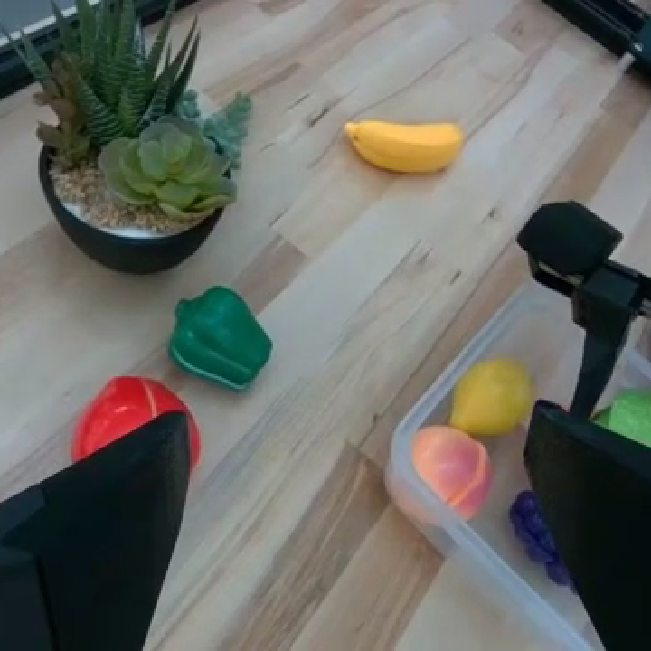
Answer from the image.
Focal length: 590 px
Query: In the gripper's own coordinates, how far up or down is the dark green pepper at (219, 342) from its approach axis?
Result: The gripper should go 5.6 cm down.
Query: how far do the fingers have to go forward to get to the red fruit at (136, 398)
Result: Roughly 15.3 cm.
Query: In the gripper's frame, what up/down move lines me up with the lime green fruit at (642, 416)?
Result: The gripper should go 7.7 cm down.
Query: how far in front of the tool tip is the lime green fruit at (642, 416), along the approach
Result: 15.1 cm in the pointing direction.
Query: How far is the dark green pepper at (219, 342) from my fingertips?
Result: I'd put it at 20.8 cm.
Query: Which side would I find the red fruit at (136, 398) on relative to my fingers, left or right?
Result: The answer is left.
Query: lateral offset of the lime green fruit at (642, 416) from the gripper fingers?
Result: It comes to 15.2 cm to the right.
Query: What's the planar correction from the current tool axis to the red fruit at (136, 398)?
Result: Shift 8.8 cm to the left and 6.9 cm down.
